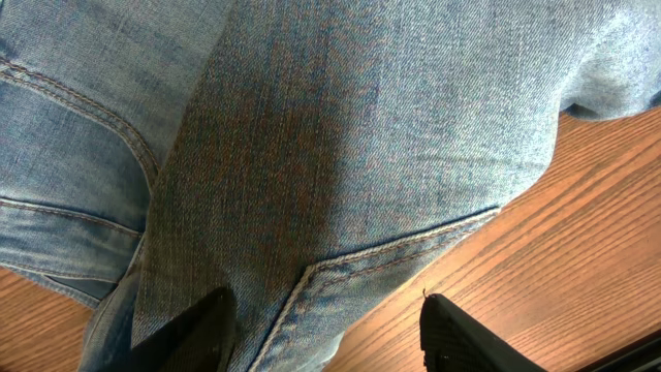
larger camera distance pixel x=593, y=206 or pixel x=74, y=314 = Pixel x=593, y=206.
deeper object, pixel x=595, y=158 vs pixel x=635, y=321 = Pixel x=635, y=321.
distance from pixel x=547, y=209 to pixel x=635, y=321 = 6.7 inches.
Distance (pixel x=132, y=144, pixel x=74, y=314) = 4.9 inches.
farther object (pixel x=132, y=144 | pixel x=547, y=209) = Pixel x=547, y=209.
pixel x=593, y=206 to pixel x=541, y=352 straight line = 5.7 inches.
